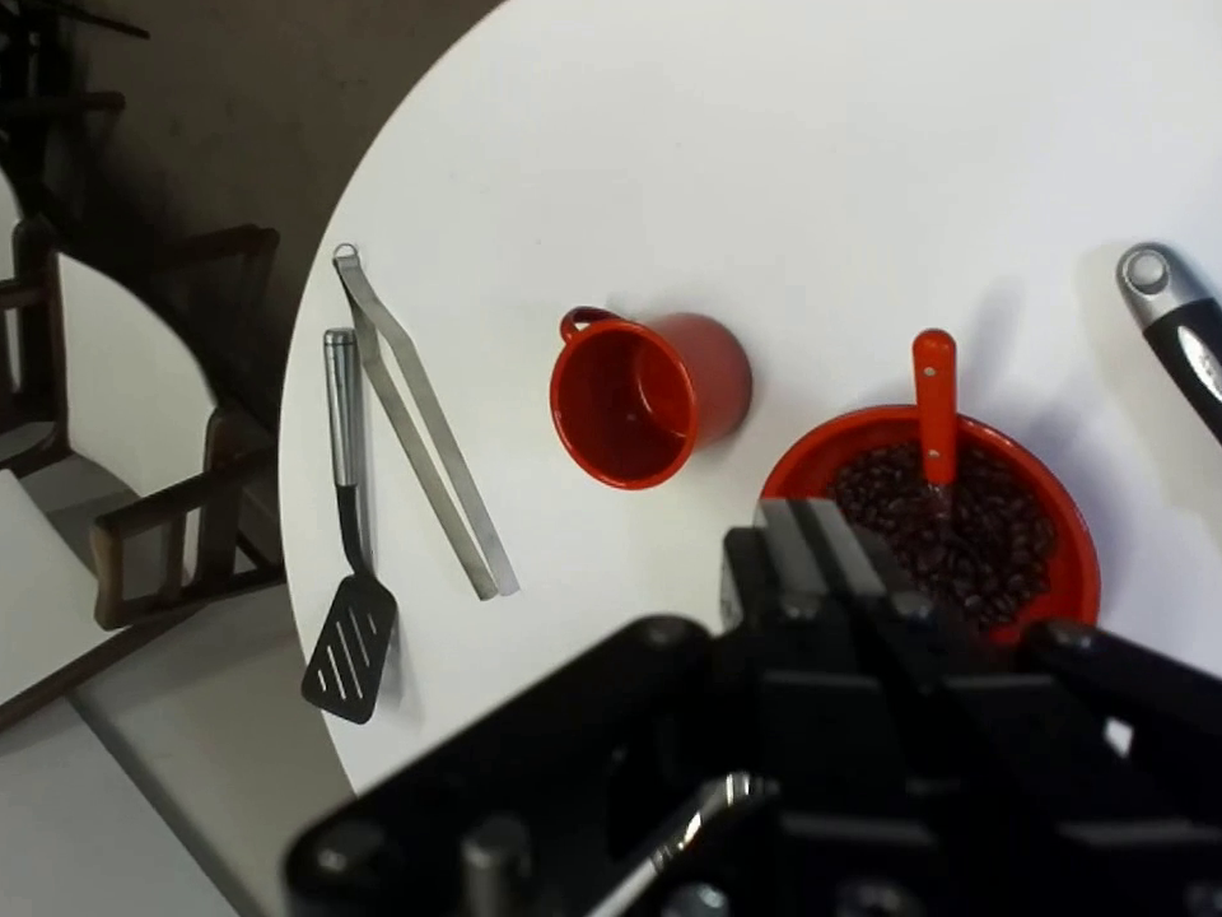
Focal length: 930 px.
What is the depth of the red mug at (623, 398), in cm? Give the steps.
Real span ≈ 11.2 cm
Endpoints: (549, 394), (748, 406)
Span in pixels = sqrt((748 - 549)^2 + (406 - 394)^2) = 199 px
Distance from the camera = focal length * real span / span in pixels = 930 * 11.2 / 199 = 52.3 cm
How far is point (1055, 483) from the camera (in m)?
0.435
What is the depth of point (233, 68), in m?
1.954
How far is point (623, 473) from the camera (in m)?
0.515
